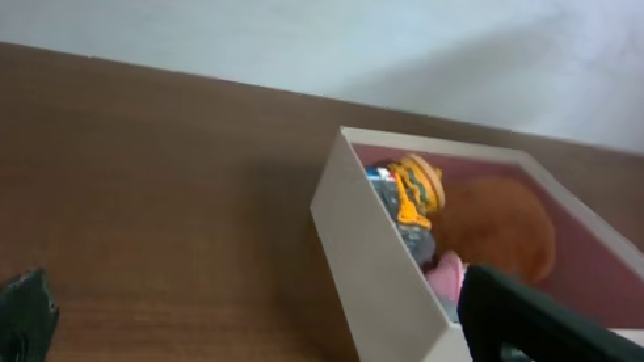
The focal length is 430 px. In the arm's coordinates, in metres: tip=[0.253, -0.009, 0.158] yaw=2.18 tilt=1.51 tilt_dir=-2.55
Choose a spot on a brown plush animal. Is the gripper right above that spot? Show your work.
Brown plush animal: at (491, 224)
Where the gripper would land: below the picture
Offset right in the picture ~ 0.211 m
Offset up in the picture ~ 0.191 m
Picture right, in the arm's axes = (cos(yaw), sin(yaw)) = (cos(2.18), sin(2.18)) = (-0.572, 0.820)
Picture up, in the arm's axes = (-sin(yaw), cos(yaw)) = (-0.820, -0.572)
Move = offset right * picture right + offset up * picture up = 0.211 * (-0.572, 0.820) + 0.191 * (-0.820, -0.572) = (-0.277, 0.064) m
Target = tip + move = (0.253, -0.009) + (-0.277, 0.064) = (-0.024, 0.055) m
Distance to move = sqrt((-0.277)**2 + 0.064**2) = 0.284 m
Lined up (within 0.02 m)? 0.284 >= 0.02, so no
